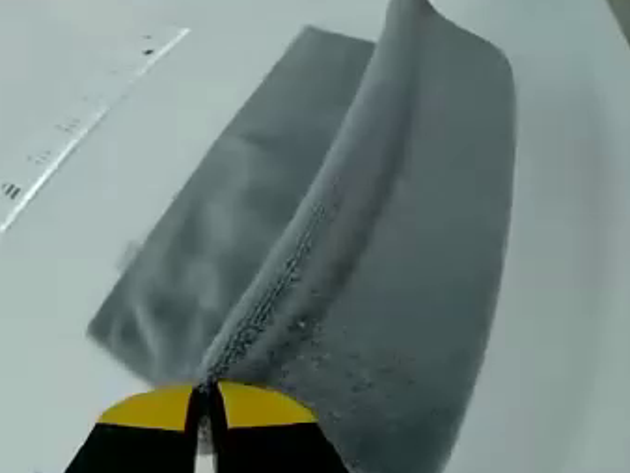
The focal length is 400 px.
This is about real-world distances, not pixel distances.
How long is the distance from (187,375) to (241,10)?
37.8cm

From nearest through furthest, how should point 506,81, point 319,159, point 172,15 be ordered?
point 319,159 < point 506,81 < point 172,15

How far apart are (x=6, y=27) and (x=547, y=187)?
0.741 meters

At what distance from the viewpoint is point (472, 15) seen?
15.39 inches

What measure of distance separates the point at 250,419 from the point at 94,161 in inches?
10.73

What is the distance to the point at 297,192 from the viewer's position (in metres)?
0.256

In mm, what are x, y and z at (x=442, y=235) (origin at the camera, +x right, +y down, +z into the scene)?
(77, 0, 230)

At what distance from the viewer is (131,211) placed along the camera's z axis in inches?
10.12

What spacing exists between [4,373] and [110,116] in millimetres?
236

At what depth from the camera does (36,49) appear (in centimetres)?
37.1

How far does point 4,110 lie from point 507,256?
49.1 centimetres

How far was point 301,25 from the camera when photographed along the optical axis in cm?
36.8

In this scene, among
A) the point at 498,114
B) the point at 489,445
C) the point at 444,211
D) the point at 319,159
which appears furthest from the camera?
the point at 498,114

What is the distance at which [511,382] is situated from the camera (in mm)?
204

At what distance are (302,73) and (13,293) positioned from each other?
29.1 centimetres

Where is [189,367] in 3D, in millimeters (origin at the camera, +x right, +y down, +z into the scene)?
(-66, 74, 202)

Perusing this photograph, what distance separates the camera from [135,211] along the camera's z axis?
0.257 meters

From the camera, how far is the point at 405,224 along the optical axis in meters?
0.237

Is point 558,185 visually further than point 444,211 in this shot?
Yes

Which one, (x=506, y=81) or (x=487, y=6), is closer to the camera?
(x=506, y=81)

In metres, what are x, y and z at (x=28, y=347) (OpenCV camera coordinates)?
(-0.183, 0.079, 0.204)

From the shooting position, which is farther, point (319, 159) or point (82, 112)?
point (82, 112)

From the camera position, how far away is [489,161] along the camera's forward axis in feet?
0.905
